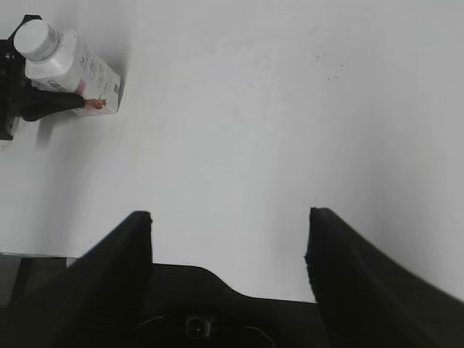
Is the bottle at (x=61, y=64) positioned less than 20 cm from the arm's fingertips? Reply YES or NO.
NO

so is the white ribbed cap at (x=36, y=40) left of the tool tip or what
Reply YES or NO.
YES

What's the range from the camera to the white ribbed cap at (x=36, y=40)? I need it in cm. Round it. Digits only.
34

